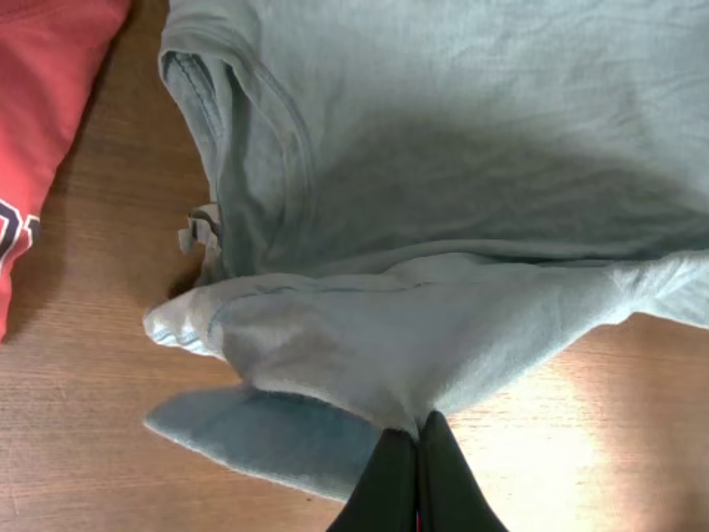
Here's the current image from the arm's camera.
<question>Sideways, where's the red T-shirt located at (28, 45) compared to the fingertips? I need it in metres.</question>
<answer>left 0.18</answer>
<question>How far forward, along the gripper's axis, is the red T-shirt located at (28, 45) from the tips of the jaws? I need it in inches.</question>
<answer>7</answer>
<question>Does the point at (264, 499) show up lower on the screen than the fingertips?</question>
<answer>yes</answer>
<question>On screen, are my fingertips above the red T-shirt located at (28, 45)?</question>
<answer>no</answer>
